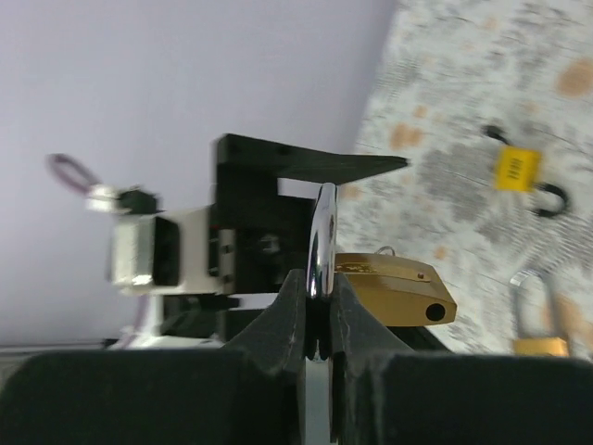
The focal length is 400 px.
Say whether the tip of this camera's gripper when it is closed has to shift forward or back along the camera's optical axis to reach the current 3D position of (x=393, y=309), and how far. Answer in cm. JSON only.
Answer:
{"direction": "forward", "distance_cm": 8.4}

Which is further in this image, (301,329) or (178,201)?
(178,201)

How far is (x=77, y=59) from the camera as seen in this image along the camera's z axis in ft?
1.985

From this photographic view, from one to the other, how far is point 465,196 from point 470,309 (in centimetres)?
14.1

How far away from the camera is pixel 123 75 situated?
633mm

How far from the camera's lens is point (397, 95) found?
0.655 meters

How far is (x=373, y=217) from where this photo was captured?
675 mm

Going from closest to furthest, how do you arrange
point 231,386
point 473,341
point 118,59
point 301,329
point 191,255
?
point 231,386, point 301,329, point 191,255, point 473,341, point 118,59

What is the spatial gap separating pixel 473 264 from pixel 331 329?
0.436 meters

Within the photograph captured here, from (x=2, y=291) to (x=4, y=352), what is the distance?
108 millimetres

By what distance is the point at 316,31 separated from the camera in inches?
27.75

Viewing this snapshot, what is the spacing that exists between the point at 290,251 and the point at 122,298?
58.2 centimetres

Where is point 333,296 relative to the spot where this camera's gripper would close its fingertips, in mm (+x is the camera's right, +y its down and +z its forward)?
(1, 0, -39)

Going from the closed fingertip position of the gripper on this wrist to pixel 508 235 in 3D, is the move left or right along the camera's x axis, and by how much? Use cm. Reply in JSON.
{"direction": "right", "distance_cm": 22.9}

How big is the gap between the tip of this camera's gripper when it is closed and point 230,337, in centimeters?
11.8

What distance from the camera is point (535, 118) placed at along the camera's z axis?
1.380 ft

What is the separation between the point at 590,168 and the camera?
0.360 metres

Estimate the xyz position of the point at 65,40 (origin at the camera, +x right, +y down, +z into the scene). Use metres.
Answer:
(-0.329, -0.260, 0.592)

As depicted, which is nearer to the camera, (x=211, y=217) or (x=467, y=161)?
(x=211, y=217)

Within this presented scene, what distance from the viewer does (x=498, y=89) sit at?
0.468 metres

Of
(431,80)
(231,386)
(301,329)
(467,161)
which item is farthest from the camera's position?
(431,80)

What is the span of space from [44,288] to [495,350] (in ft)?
2.331

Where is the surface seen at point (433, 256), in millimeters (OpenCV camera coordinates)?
(187, 46, 536)

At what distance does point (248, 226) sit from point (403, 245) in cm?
37.5

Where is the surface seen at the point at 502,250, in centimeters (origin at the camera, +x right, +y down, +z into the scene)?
(23.3, 3.2, 43.7)

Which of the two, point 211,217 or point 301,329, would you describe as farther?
point 211,217

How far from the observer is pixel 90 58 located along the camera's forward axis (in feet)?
2.002
